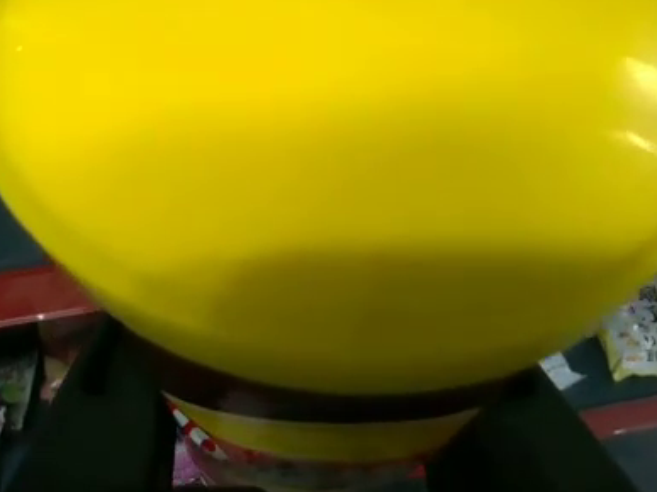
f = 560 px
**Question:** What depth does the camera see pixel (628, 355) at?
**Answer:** 0.797 m.

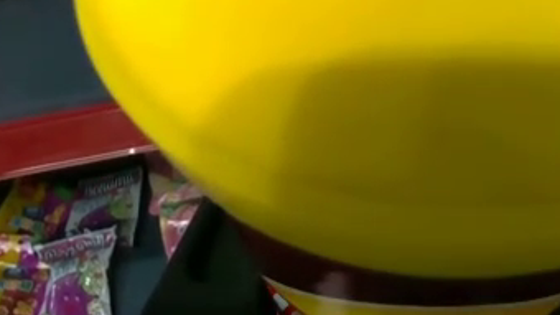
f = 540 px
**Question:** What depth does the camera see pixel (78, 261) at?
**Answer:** 0.751 m.

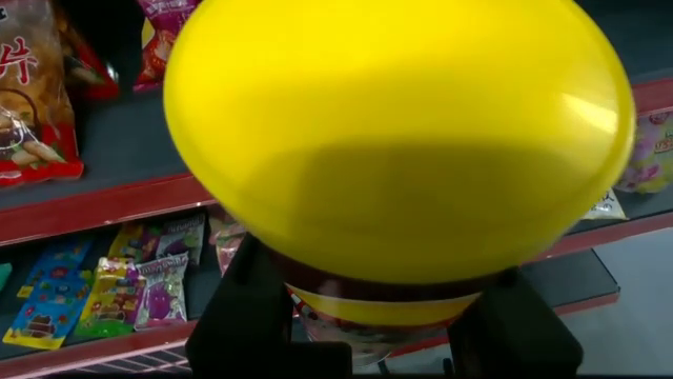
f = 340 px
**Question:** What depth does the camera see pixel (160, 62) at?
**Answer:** 0.421 m.

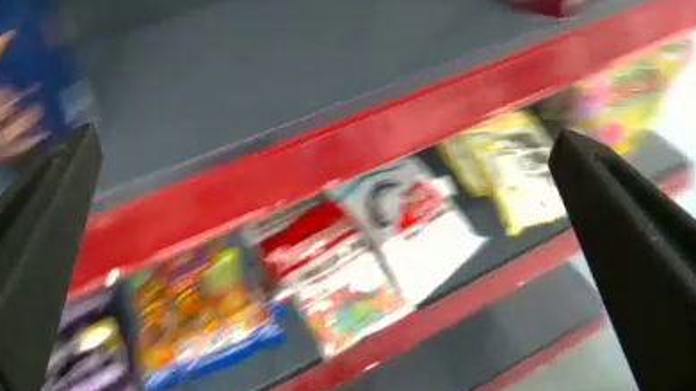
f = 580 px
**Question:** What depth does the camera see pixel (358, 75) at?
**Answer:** 0.362 m.

